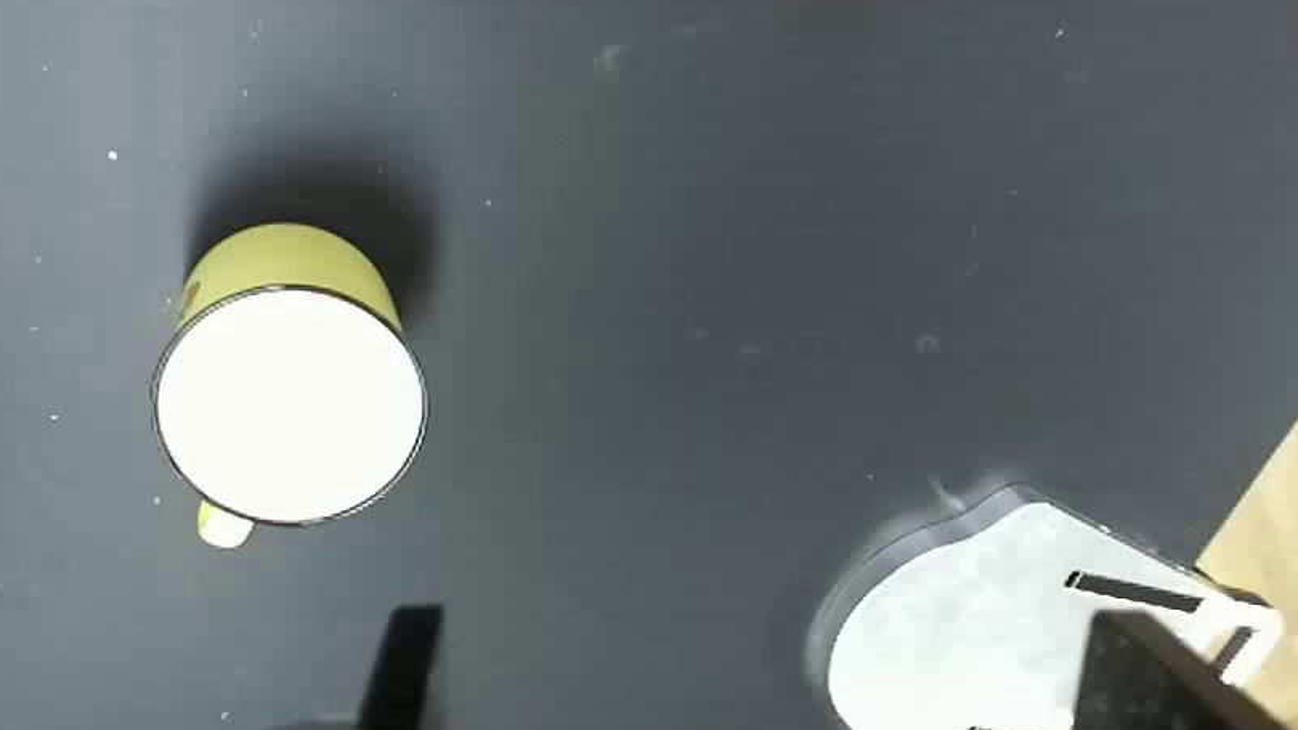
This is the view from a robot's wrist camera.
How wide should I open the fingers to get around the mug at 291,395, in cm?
about 9.1 cm
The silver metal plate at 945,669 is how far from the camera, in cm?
about 64.7 cm
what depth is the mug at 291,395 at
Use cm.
about 41.3 cm
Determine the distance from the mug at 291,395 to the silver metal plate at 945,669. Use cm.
about 40.8 cm
